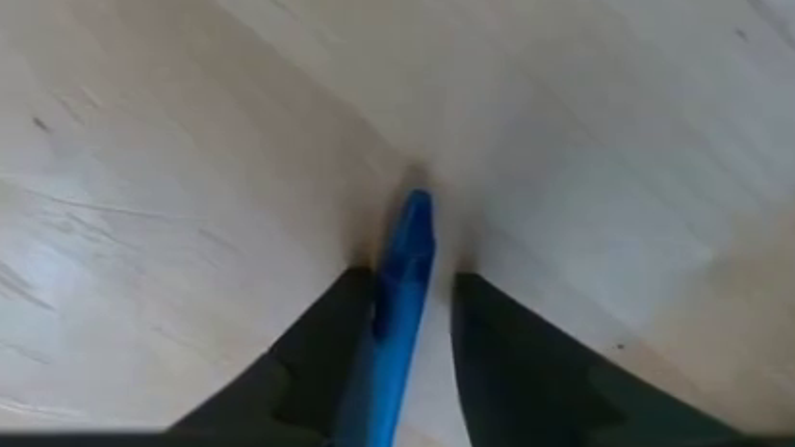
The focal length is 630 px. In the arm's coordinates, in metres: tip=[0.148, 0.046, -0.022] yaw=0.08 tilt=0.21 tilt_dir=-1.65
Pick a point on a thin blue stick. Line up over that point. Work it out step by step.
Thin blue stick: pixel (401, 303)
Going straight down, the gripper lands at: (422, 288)
Error right in the picture ≈ -0.004 m
Error up in the picture ≈ 0.007 m (measured parallel to the ground, though from here the point appears below the landing spot)
Picture right, in the arm's axes = (cos(yaw), sin(yaw)) = (cos(0.08), sin(0.08)) = (0.997, 0.080)
Picture up, in the arm's axes = (-sin(yaw), cos(yaw)) = (-0.080, 0.997)
Move = error right * picture right + error up * picture up = -0.004 * (0.997, 0.080) + 0.007 * (-0.080, 0.997) = (-0.005, 0.007) m
Goal = tip + move = (0.148, 0.046) + (-0.005, 0.007) = (0.143, 0.053) m
Distance to move = sqrt((-0.005)^2 + 0.007^2) = 0.009 m
Lined up to begin with (within 0.02 m)? 0.009 < 0.02, so yes
